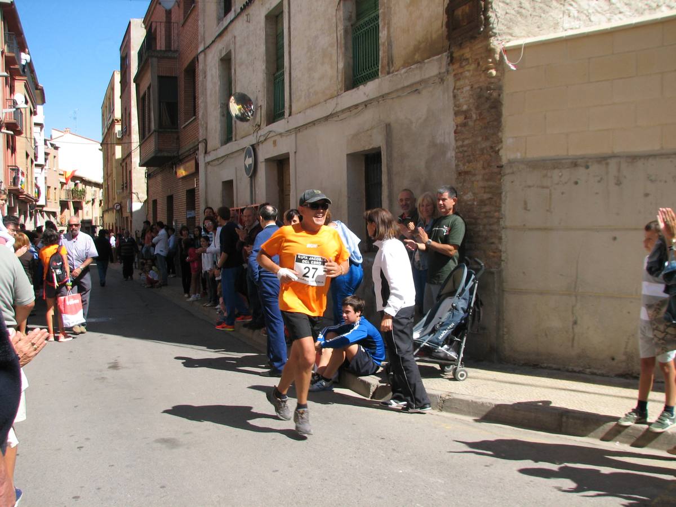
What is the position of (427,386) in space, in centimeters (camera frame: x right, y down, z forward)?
(90, 134, 605)

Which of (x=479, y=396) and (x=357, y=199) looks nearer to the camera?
(x=479, y=396)

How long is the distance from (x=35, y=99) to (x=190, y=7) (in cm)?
3166

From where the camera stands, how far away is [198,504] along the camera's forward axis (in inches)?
141

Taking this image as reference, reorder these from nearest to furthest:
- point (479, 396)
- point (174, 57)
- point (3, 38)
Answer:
point (479, 396), point (174, 57), point (3, 38)

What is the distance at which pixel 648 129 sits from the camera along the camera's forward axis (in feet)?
19.8

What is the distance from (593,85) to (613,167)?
899 mm

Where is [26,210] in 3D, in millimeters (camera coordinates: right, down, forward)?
(-20296, -2768, 39156)

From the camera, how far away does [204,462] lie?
14.0 ft

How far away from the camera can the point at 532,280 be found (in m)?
6.72

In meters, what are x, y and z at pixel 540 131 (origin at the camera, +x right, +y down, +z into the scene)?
(2.23, -1.35, 6.64)

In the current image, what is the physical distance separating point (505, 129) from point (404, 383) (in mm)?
3216

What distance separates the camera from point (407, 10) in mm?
8625

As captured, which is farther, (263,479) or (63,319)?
(63,319)

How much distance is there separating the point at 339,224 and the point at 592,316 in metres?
3.00

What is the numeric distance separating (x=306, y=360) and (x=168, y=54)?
19.0 m

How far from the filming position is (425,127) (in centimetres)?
819

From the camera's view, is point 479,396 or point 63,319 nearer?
point 479,396

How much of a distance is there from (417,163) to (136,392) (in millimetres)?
4719

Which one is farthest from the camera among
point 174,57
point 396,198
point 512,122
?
point 174,57

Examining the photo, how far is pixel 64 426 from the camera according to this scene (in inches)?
202

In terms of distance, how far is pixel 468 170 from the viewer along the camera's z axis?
7246 millimetres

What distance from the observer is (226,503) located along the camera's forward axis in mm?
3598
